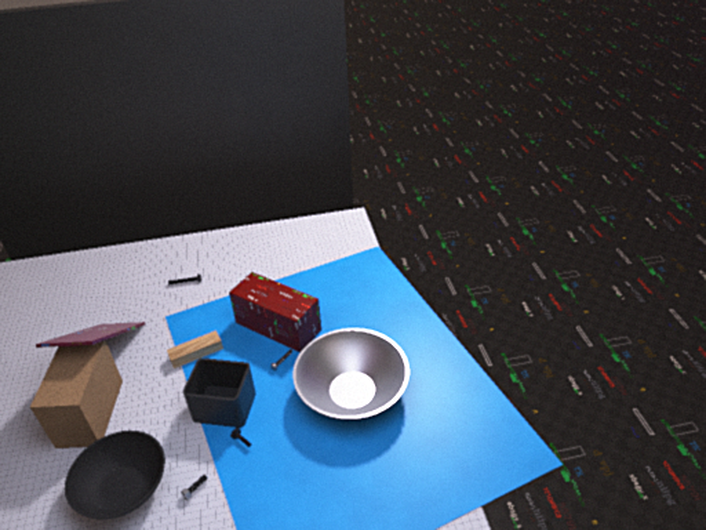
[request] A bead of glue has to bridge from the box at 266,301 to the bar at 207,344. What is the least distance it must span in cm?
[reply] 4 cm.
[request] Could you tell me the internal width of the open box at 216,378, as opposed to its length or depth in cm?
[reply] 5 cm.
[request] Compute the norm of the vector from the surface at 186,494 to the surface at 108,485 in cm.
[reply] 10 cm.
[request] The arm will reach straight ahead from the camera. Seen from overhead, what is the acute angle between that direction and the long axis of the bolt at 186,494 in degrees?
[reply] 42 deg.
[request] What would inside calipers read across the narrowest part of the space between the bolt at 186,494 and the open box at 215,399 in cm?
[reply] 7 cm.
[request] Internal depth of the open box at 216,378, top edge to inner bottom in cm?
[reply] 5 cm.
